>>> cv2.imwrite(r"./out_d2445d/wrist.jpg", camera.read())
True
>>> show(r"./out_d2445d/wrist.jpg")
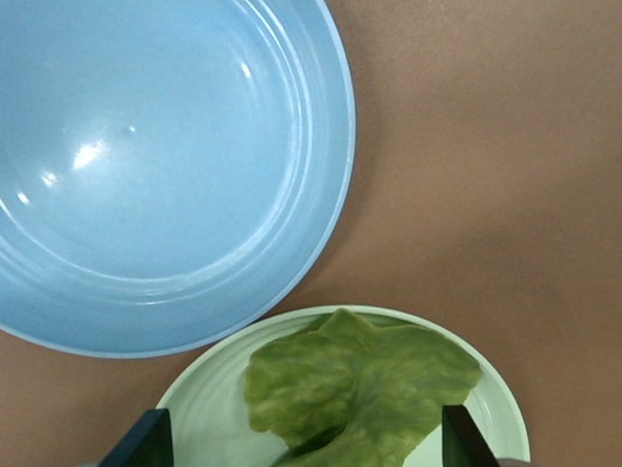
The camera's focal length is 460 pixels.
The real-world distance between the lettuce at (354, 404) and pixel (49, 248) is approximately 16.4 cm.
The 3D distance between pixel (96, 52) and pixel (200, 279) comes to 10.9 cm.
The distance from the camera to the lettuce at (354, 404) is 23.1 cm.
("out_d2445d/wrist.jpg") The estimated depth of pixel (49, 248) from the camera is 21.8 cm.
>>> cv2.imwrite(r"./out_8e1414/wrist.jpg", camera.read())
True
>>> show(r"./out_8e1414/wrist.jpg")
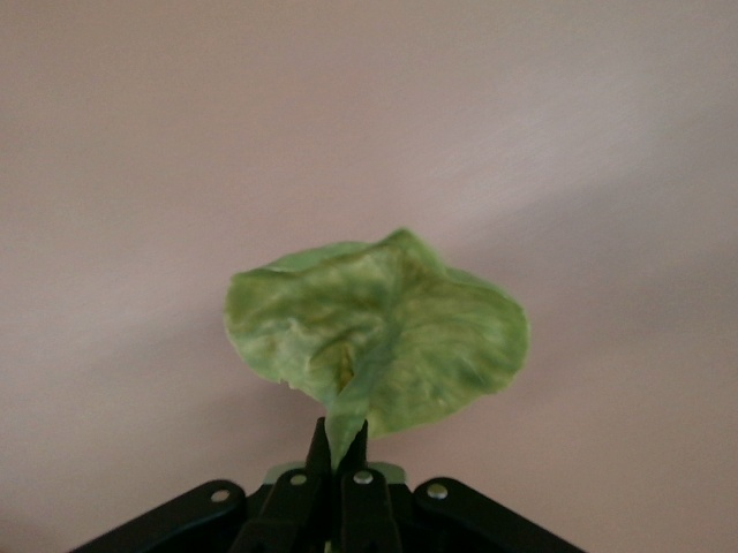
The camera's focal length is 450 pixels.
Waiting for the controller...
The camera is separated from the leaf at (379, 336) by 20.2 cm.
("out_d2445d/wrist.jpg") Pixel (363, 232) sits 22.7 cm from the camera.
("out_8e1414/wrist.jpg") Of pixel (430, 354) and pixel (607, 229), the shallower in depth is pixel (430, 354).
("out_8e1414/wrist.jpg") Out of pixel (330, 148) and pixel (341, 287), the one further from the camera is pixel (330, 148).
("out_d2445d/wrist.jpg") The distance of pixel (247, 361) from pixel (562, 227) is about 17.4 cm.
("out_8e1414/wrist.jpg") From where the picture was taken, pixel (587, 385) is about 26.5 cm away.
